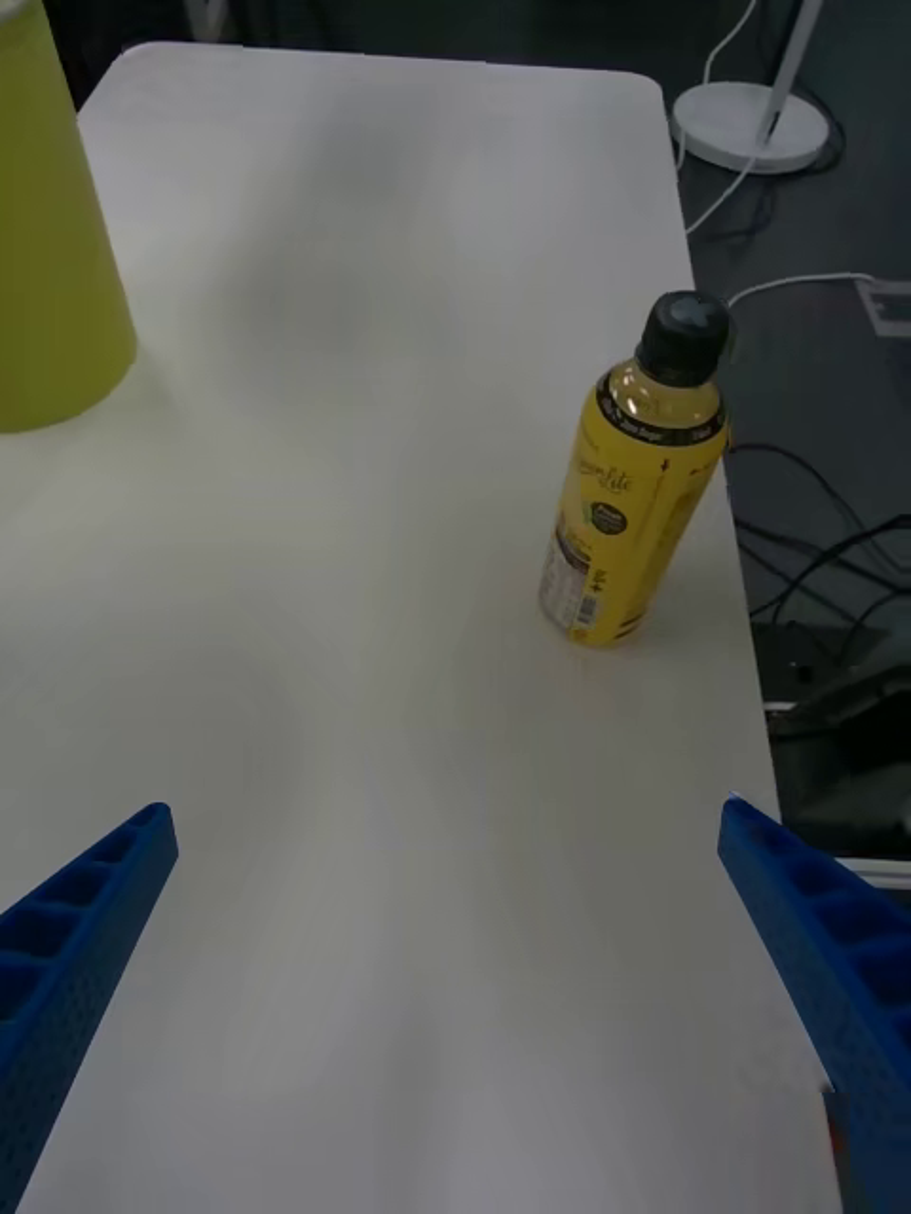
- Pushing the black cap seen at column 682, row 338 from its right side in the image, would it travel toward the edge or the middle of the photo?
= the middle
- If someone assumed the black cap seen at column 682, row 338 was exactly as large as the bottle seen at column 646, row 444, would they overestimate or underestimate the size of the black cap seen at column 682, row 338?
= overestimate
- Of the left or right border of the picture, which does the bottle seen at column 646, row 444 sit away from?
= left
- To centre the black cap seen at column 682, row 338 in a zoomed-in view, which direction should the view window pan, right or left?
= right
